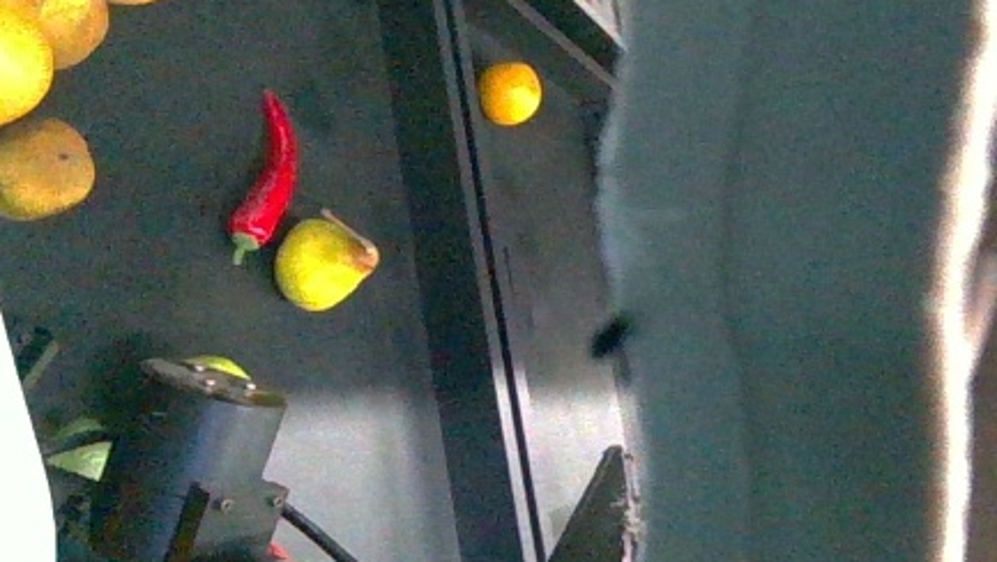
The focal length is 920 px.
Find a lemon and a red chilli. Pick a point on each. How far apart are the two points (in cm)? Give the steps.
Lemon: at (512, 90), depth ≈ 107.9 cm
Red chilli: at (256, 222), depth ≈ 66.0 cm
Difference across the image ≈ 23.9 cm
Depth difference = 107.9 − 66.0 = 41.9 cm
Distance = √(difference across the image² + depth difference²) = √(23.9² + 41.9²) = 48.2 cm
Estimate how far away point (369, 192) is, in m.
0.836
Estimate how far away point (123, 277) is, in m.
0.566
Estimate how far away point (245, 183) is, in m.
0.690
